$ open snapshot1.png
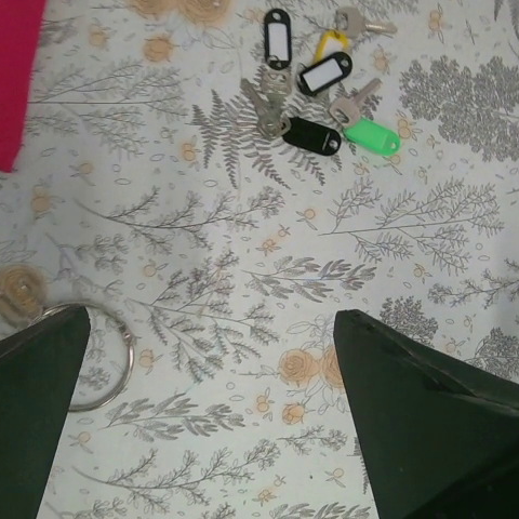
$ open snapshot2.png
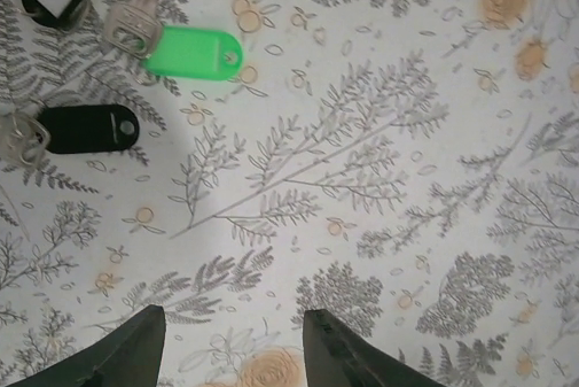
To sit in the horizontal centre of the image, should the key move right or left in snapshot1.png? left
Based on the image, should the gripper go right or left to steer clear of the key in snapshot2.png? right
